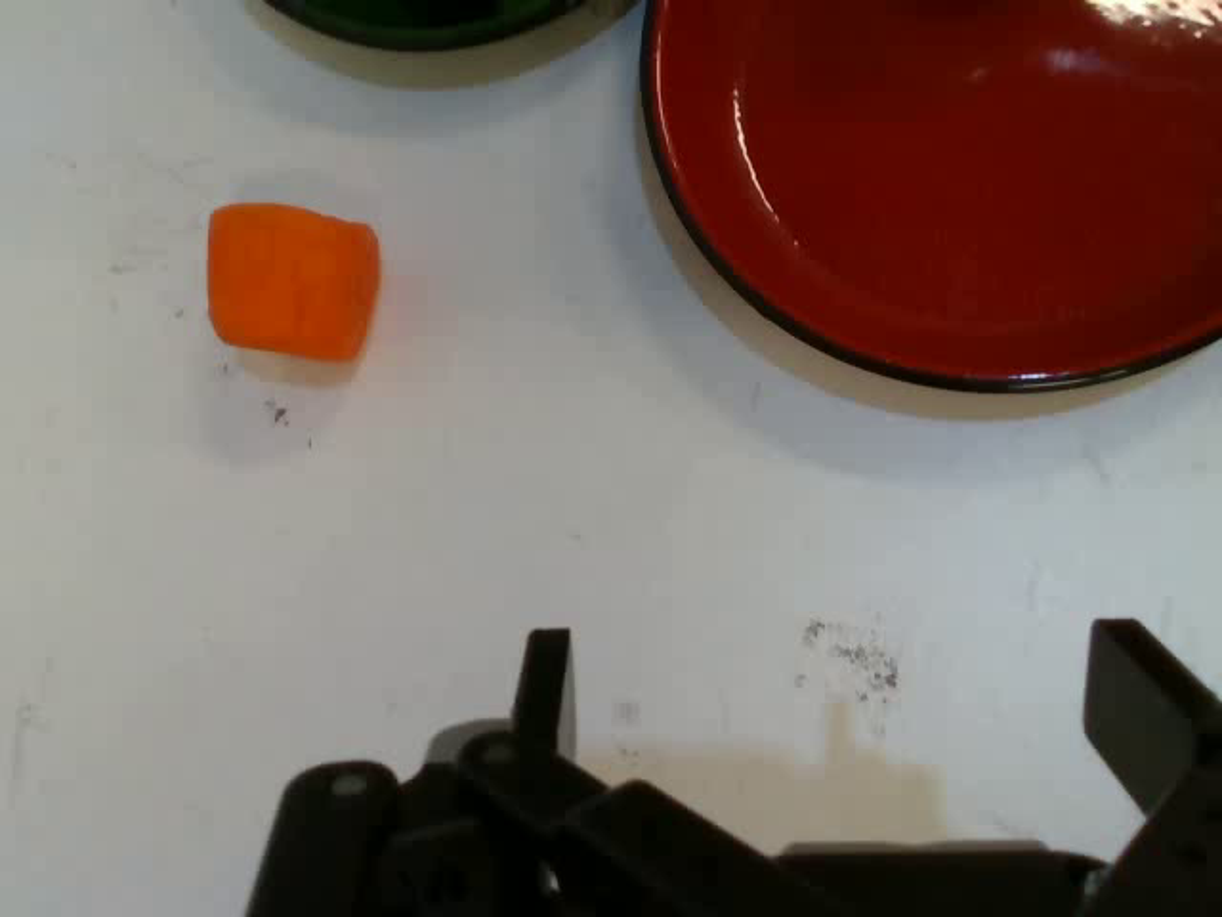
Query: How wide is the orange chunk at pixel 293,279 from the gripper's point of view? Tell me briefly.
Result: Best guess: 0.059 m.
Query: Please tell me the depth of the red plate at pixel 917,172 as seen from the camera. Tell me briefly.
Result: About 0.411 m from the camera.
